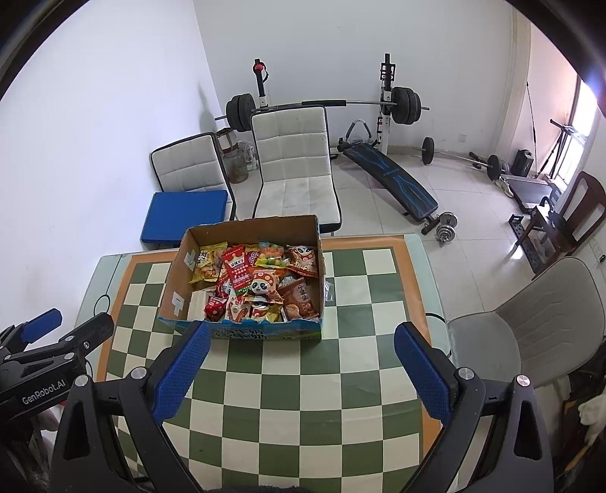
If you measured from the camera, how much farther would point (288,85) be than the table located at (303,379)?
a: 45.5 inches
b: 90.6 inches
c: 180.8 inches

a

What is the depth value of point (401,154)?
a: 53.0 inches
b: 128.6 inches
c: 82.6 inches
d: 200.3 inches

c

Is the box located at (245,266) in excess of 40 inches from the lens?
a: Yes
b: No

b

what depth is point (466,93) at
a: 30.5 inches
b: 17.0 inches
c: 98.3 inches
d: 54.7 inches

d

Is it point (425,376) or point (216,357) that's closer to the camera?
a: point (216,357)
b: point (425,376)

b

